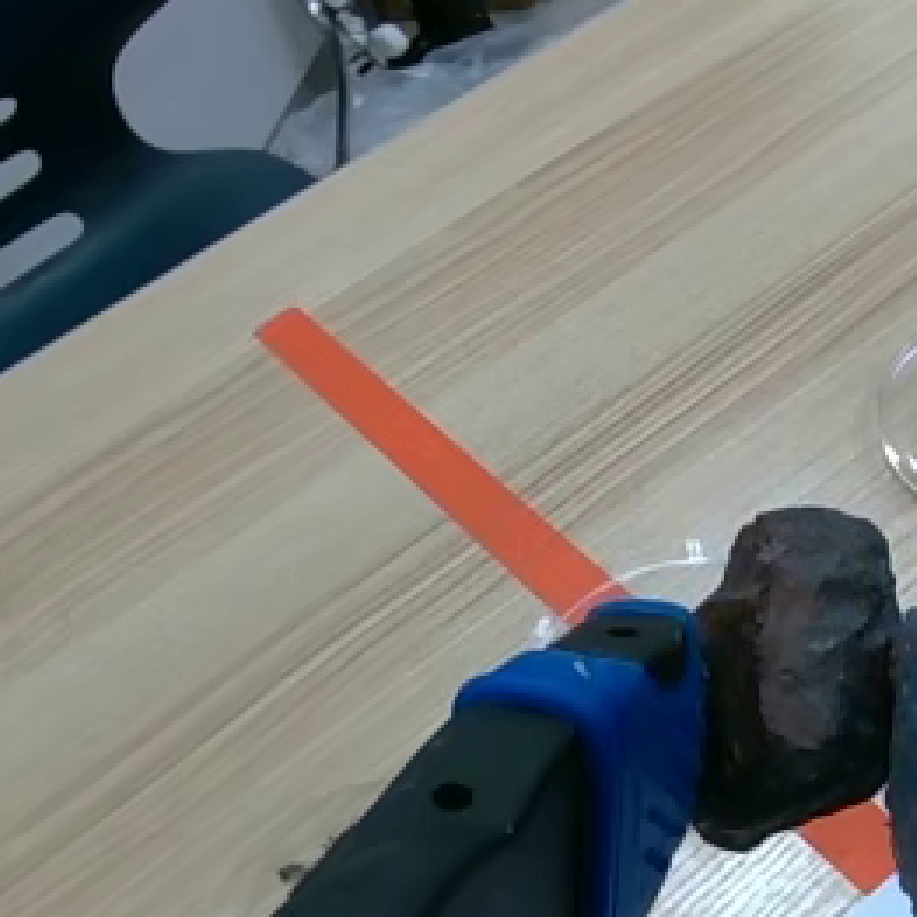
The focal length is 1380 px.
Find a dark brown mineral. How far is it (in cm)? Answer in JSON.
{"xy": [796, 624], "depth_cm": 13.1}
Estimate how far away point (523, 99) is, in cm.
56.1
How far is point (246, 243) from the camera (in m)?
0.53
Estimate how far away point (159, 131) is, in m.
1.51
